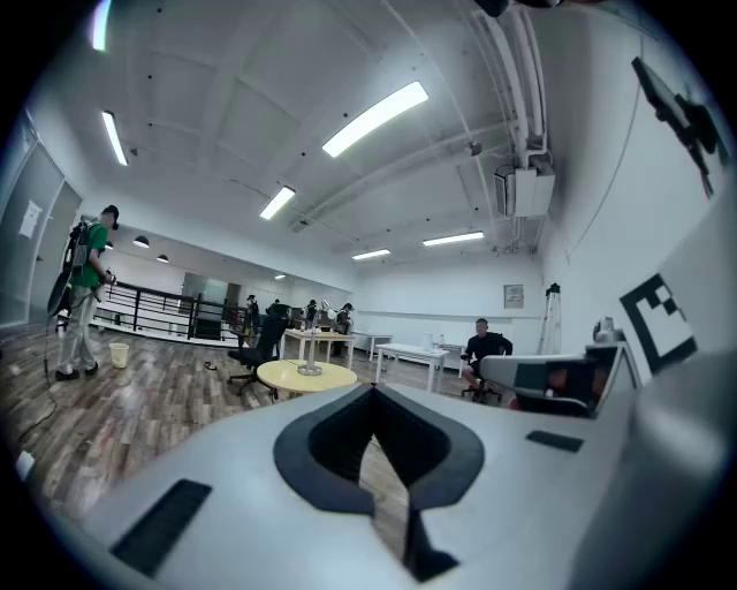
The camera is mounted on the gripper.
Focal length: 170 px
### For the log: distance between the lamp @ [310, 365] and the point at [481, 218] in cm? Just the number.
400

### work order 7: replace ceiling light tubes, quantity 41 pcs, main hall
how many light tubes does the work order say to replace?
the work order says to replace 41 pcs.

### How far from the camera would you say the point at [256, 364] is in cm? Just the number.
176

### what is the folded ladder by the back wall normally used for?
climbing to reach high places

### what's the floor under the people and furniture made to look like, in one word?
wood

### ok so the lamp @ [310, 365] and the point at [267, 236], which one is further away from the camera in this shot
point at [267, 236]

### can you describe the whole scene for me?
it's a wide fisheye view of a bright room with white walls, a wood-look floor and long ceiling lights. a person in a green shirt stands on the left wearing a backpack, someone in dark clothes sits on the right, and a few more people are further back. there are several tables and an office chair around, with part of a grey gripper in the foreground.

